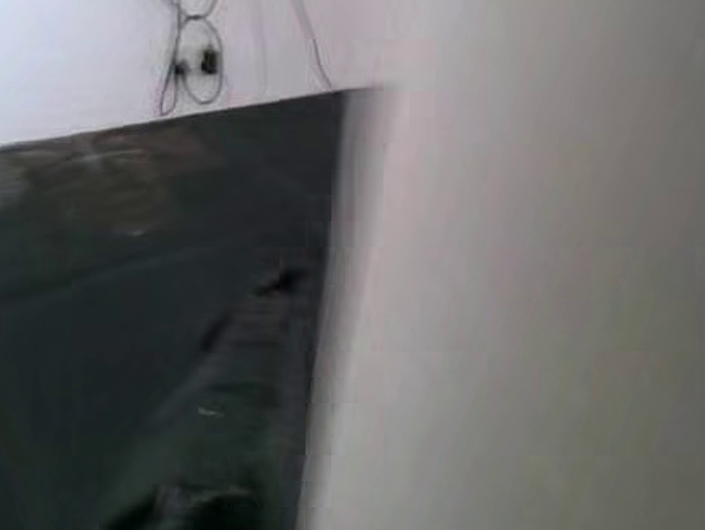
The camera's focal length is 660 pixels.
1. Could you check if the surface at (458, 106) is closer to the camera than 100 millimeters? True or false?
true
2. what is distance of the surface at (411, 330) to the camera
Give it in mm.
It's roughly 63 millimeters from the lens.
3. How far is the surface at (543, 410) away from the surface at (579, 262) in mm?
I'd say 14 millimeters.
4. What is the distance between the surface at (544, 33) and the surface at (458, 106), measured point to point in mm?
Around 11 millimeters, point to point.
